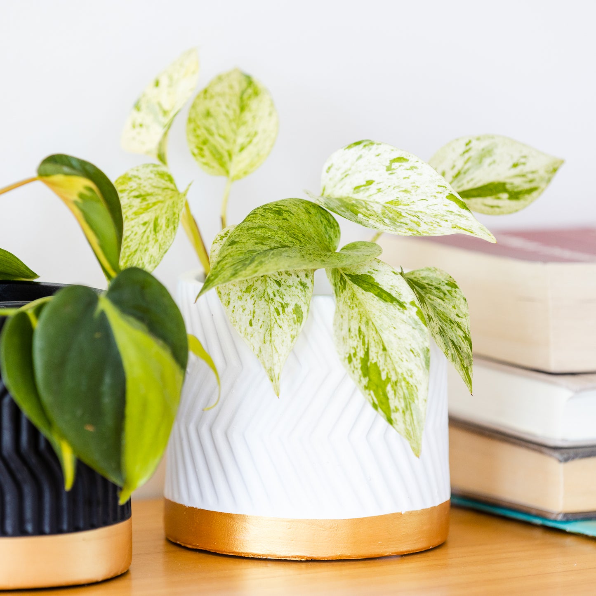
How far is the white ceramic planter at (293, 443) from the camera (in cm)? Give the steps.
Edge pixels: (166, 452), (447, 452)
True span ≈ 12.1 cm
Apparent span = 447 - 166 = 281 px
Focal length ≈ 2300 px
Distance = focal length * true span / apparent span = 2300 * 12.1 / 281 = 99.0 cm
